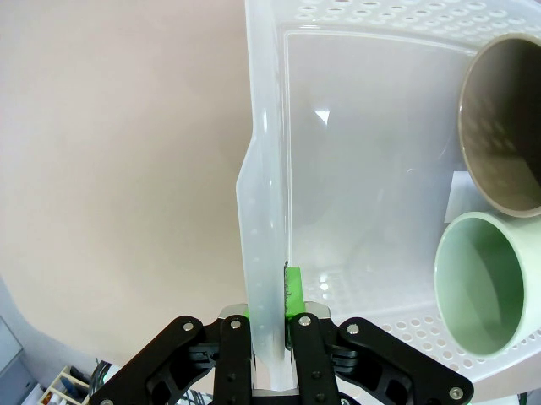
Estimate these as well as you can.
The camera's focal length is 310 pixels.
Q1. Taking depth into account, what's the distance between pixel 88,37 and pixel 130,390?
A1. 10.5 in

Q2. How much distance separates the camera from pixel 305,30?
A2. 6.5 in

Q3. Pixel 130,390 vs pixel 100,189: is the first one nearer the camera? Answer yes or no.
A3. Yes

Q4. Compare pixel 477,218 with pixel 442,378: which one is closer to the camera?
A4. Pixel 442,378

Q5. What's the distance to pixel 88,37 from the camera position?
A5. 8.0 in

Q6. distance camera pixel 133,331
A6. 13.7 in

